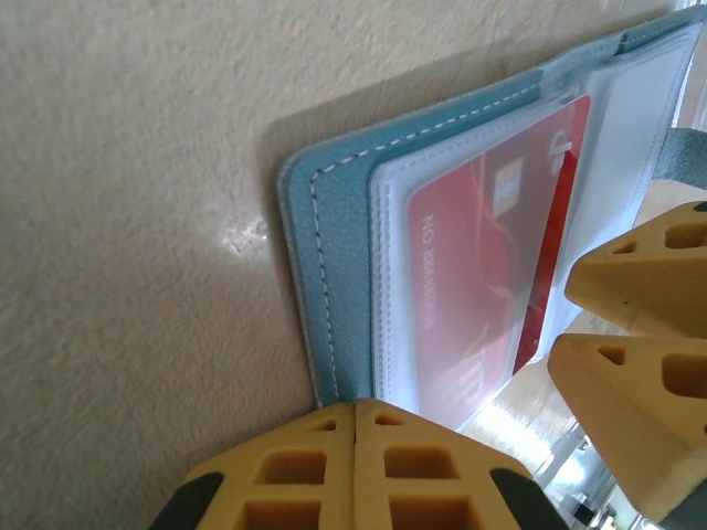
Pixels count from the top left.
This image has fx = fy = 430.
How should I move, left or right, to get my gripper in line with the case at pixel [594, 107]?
right

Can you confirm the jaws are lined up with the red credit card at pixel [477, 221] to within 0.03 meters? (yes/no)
no

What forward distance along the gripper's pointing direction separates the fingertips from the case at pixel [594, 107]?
4.2 centimeters

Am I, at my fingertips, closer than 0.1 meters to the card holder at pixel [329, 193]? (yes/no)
yes

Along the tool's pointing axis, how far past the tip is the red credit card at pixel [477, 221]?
1.2 centimeters

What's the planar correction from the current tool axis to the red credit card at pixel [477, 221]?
right 2.5 centimeters / up 4.1 centimeters

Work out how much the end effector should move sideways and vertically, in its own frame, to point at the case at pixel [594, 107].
right 5.9 centimeters / up 6.0 centimeters

